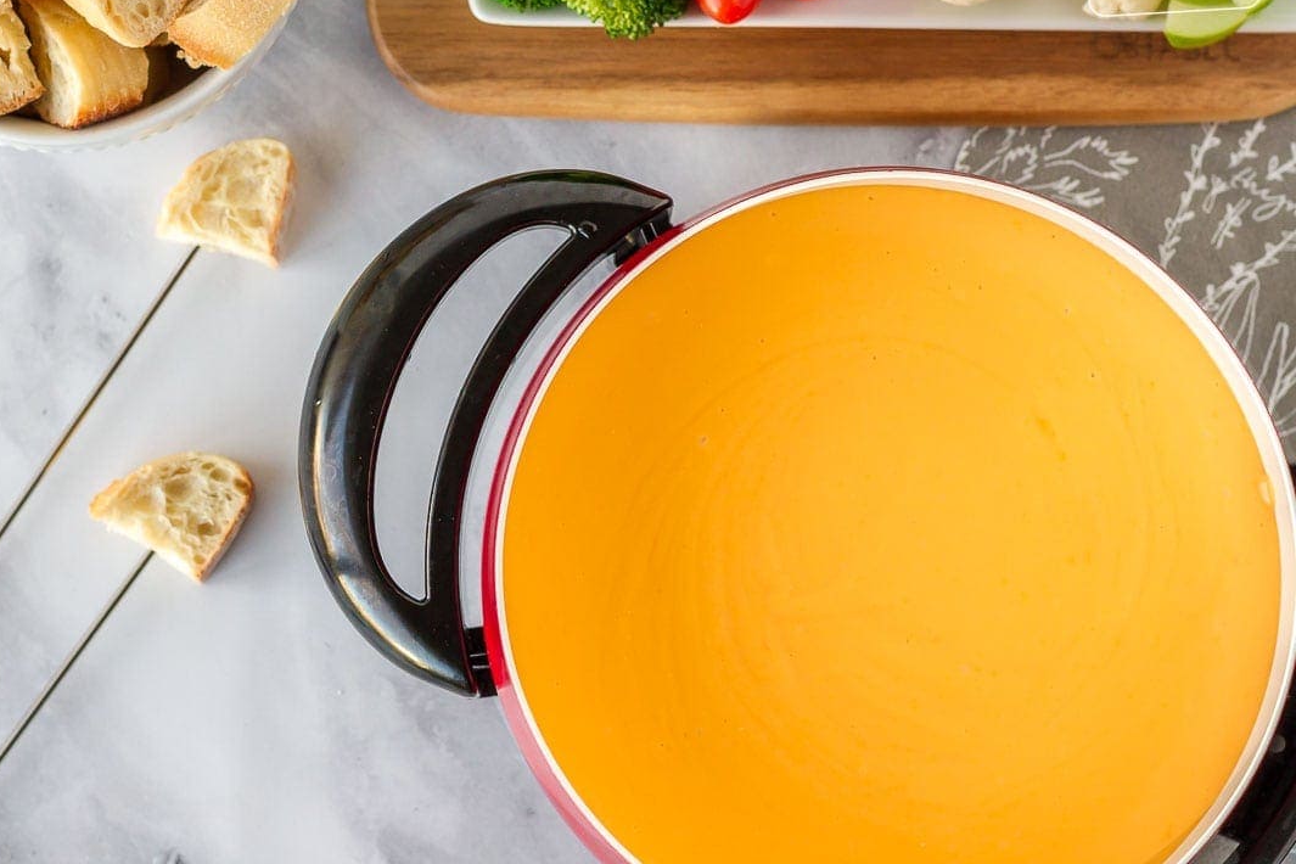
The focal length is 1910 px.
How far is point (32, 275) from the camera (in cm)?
59.7
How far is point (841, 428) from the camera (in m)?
0.516
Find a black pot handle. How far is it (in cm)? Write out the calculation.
Location: (377, 372)
Endpoints: (352, 617), (527, 175)
Size in the image = sqrt((527 - 352)**2 + (617 - 175)**2) = 475 px
True size ~ 12.6 cm
Depth = focal length * true size / size in the image = 1910 * 12.6 / 475 = 50.7 cm
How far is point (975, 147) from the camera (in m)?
0.590
